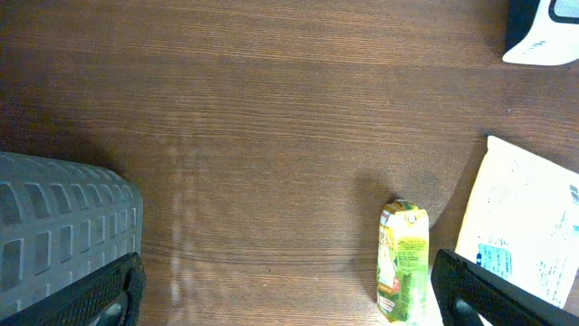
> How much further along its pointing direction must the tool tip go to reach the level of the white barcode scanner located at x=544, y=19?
290 millimeters from the fingertips.
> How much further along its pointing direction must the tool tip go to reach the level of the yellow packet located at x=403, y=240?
184 millimeters from the fingertips.
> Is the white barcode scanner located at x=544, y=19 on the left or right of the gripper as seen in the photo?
My answer: right.
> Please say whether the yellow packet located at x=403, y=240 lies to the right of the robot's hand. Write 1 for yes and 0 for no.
1
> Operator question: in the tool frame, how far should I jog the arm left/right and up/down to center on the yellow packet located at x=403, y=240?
Move 125 millimeters right and 147 millimeters down.
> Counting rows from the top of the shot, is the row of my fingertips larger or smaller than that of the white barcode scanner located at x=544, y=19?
The row number is larger for the fingertips.
